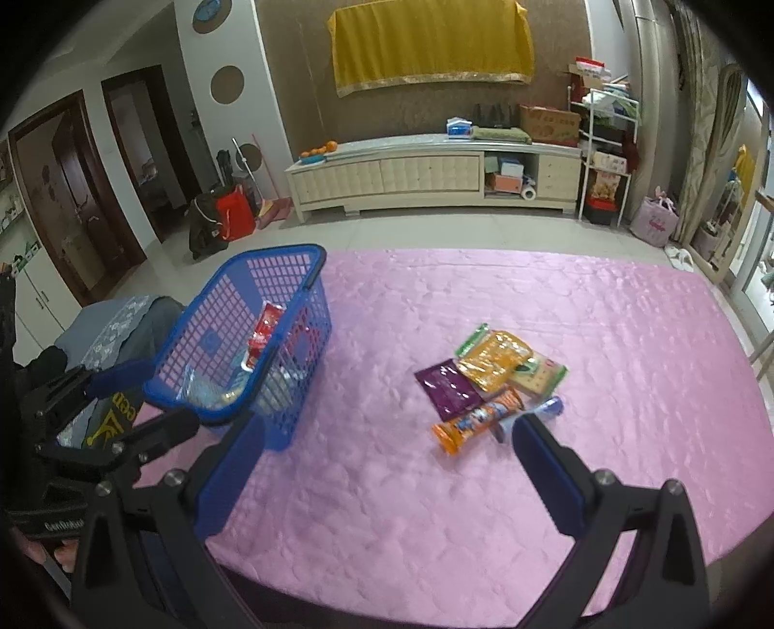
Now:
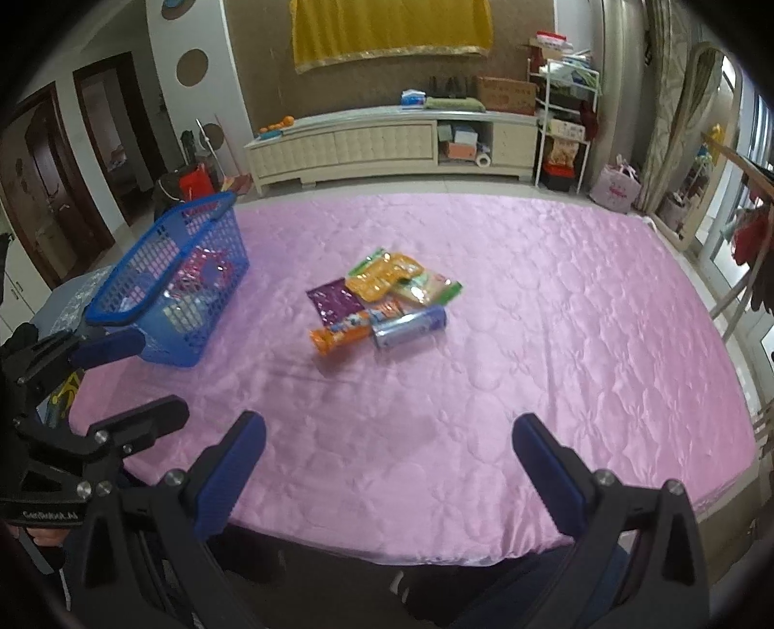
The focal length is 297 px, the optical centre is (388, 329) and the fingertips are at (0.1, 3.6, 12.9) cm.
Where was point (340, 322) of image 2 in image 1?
[467, 419]
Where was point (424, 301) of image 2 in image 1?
[538, 389]
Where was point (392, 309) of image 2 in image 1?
[512, 401]
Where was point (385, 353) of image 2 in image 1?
[506, 446]
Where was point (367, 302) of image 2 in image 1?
[489, 394]
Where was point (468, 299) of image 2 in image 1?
[571, 383]
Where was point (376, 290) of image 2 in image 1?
[494, 379]
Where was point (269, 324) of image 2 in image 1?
[374, 408]
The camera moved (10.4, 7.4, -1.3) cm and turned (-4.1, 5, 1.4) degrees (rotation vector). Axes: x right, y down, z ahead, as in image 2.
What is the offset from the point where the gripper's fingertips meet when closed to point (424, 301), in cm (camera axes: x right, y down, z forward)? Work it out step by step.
Match in image 1: (538, 389)
Lens distortion: too large to triangulate
Depth ~ 33.4 cm
Right of the camera = (x - centre x) * depth / focal length = (424 - 388) * 33.4 / 297 = 4.0 cm
Down from the camera = (y - centre y) * depth / focal length = (301 - 329) * 33.4 / 297 = -3.1 cm
From the fingertips = (right, down, depth) - fingertips = (4.0, -3.1, 33.4) - (0.1, 3.6, 12.9) = (3.9, -6.7, 20.5) cm
Between the fingers? no
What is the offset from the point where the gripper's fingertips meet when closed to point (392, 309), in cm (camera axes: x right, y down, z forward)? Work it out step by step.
Match in image 1: (512, 401)
Lens distortion: too large to triangulate
Depth ~ 32.4 cm
Right of the camera = (x - centre x) * depth / focal length = (392 - 388) * 32.4 / 297 = 0.4 cm
Down from the camera = (y - centre y) * depth / focal length = (309 - 329) * 32.4 / 297 = -2.2 cm
From the fingertips = (right, down, depth) - fingertips = (0.4, -2.2, 32.4) - (0.1, 3.6, 12.9) = (0.3, -5.8, 19.5) cm
Between the fingers? no
